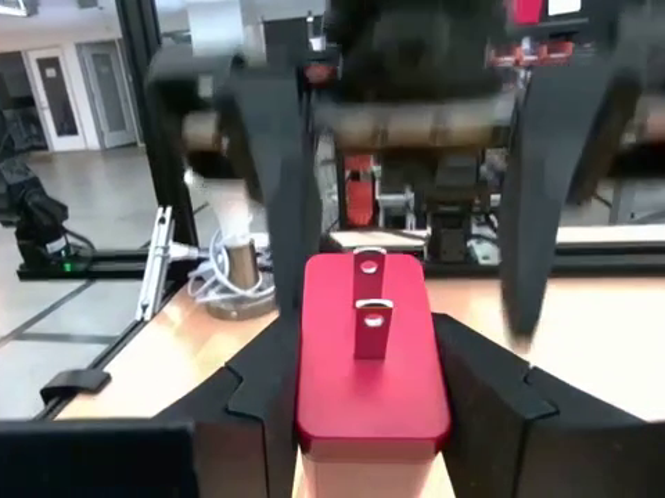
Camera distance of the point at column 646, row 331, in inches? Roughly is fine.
I'd say 17 in.
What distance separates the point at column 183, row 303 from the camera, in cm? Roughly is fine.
Roughly 55 cm.
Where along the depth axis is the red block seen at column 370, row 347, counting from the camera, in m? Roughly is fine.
Roughly 0.08 m from the viewpoint.
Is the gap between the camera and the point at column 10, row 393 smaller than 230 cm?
Yes
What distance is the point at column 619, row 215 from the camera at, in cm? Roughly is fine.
The depth is 229 cm.
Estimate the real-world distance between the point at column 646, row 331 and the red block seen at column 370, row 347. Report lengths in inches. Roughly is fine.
It comes to 18 in.
